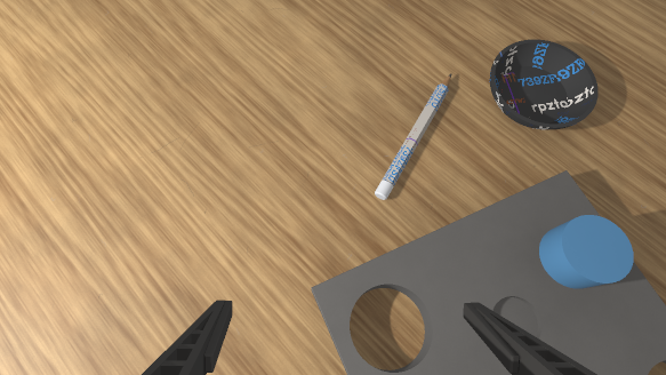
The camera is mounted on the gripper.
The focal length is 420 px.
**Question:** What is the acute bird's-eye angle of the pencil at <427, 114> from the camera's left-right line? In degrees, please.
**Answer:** 59

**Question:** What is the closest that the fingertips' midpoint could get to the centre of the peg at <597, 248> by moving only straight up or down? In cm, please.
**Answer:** 16.7

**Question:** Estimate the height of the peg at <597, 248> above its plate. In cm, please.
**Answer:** 2.9

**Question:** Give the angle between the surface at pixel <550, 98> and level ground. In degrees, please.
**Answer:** 0

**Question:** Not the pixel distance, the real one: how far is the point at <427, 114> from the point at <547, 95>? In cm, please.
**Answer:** 10.6

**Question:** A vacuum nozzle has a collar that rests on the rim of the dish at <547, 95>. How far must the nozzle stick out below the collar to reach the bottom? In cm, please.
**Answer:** 1.9

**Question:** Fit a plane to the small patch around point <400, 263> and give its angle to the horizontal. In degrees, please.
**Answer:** 0

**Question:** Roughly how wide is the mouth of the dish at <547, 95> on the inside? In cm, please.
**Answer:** 7.7

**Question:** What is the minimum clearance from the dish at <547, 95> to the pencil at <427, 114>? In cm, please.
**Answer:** 3.1

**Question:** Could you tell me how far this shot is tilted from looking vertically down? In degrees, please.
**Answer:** 20

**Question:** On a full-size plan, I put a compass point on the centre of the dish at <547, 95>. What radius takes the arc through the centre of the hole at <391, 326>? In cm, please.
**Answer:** 22.9

